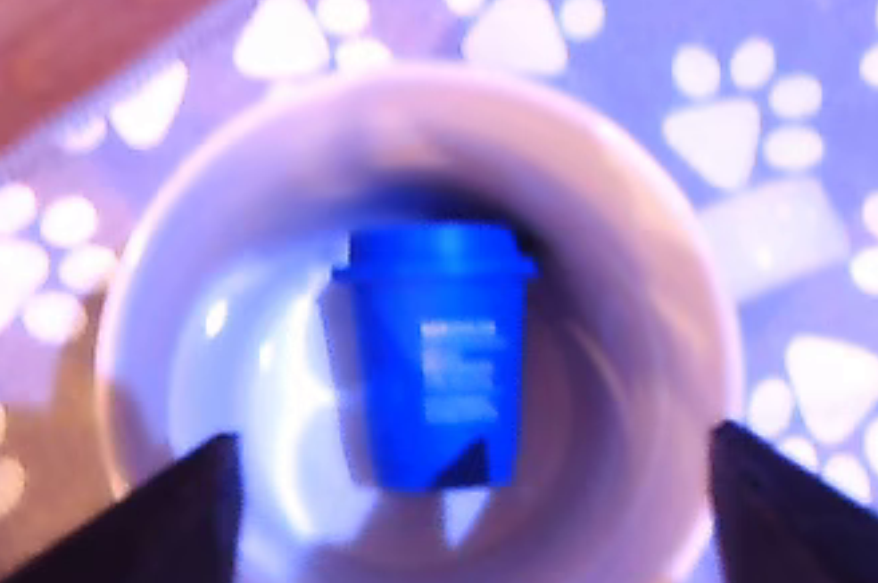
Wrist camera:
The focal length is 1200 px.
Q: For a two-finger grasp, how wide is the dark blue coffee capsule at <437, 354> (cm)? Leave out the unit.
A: 2.8
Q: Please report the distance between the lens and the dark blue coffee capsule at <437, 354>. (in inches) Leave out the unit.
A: 7.6
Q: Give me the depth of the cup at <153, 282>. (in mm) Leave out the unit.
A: 158
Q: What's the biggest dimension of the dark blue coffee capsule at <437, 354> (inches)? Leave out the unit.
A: 1.8
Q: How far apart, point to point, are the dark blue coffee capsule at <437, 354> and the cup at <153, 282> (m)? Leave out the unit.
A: 0.054
